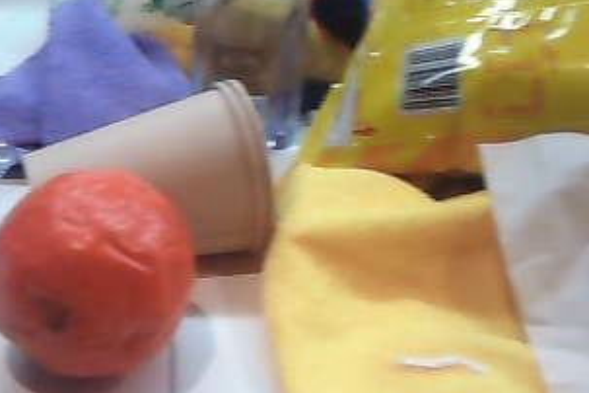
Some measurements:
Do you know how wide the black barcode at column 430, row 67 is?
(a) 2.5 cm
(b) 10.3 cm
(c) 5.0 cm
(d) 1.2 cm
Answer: a
